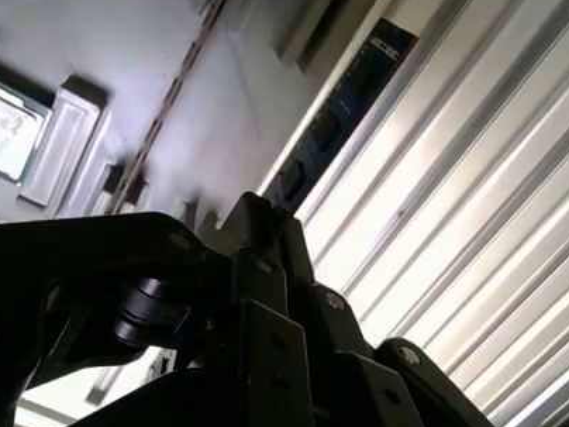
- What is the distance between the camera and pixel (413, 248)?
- About 0.271 metres.
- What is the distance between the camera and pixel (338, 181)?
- About 0.252 metres.
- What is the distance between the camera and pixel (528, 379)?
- About 0.314 metres.
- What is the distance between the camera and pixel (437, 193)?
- About 0.259 metres.
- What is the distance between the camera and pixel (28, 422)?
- About 0.302 metres.
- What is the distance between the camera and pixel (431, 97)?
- About 0.239 metres.
